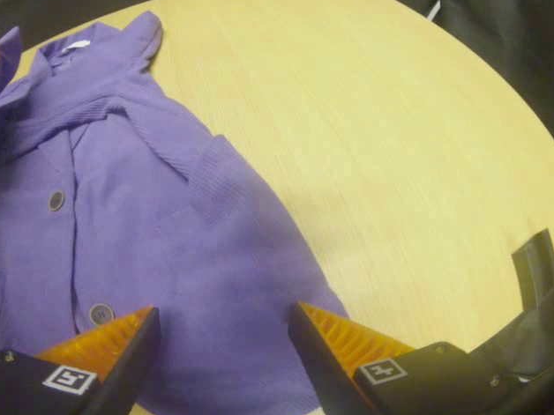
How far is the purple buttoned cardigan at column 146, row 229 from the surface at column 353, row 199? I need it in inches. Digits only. 6.4
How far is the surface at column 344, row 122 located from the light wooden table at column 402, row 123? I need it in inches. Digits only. 2.5
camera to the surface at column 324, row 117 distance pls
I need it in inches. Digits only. 10.0
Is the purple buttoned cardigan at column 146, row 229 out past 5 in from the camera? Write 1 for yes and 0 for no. 1
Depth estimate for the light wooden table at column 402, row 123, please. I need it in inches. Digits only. 10.0
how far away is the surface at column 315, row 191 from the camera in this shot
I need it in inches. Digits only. 8.7
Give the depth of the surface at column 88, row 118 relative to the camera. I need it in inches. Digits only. 9.4
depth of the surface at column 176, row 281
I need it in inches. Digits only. 7.1
